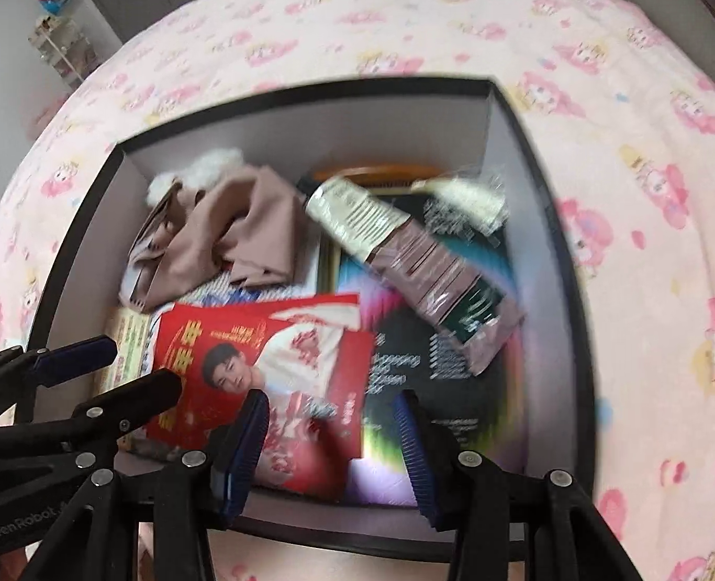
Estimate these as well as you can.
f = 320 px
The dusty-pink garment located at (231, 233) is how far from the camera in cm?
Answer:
18.5 centimeters
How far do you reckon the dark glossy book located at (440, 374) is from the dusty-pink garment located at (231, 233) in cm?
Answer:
14.4 centimeters
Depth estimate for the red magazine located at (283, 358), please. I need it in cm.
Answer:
15.9 centimeters
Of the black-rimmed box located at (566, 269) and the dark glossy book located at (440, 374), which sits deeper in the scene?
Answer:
The dark glossy book
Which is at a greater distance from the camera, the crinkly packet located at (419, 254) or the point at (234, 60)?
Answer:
The point at (234, 60)
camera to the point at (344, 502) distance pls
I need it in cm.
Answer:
13.0 centimeters
